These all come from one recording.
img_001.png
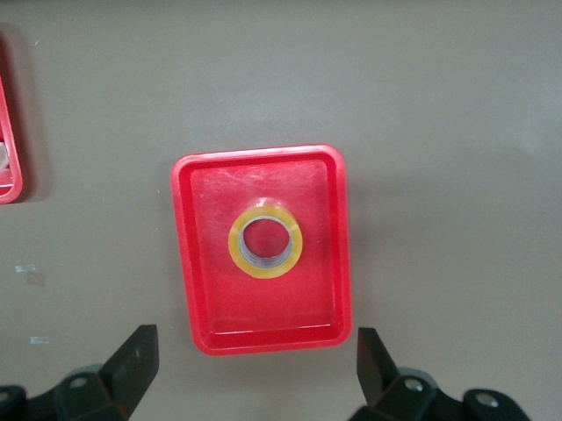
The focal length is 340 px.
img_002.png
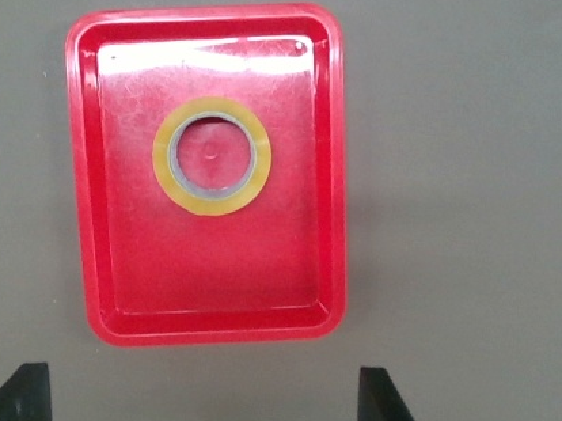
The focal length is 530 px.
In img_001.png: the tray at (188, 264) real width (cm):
26.6
